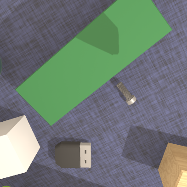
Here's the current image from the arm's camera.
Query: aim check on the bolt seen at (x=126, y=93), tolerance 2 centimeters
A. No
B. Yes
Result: A
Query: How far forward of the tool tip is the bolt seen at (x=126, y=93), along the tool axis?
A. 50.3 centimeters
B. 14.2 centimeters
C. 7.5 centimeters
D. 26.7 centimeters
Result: C
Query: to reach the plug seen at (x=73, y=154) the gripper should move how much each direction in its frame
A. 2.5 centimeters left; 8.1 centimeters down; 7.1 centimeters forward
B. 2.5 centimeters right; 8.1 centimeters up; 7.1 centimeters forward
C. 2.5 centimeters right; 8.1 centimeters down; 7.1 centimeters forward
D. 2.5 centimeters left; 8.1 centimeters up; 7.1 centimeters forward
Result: A
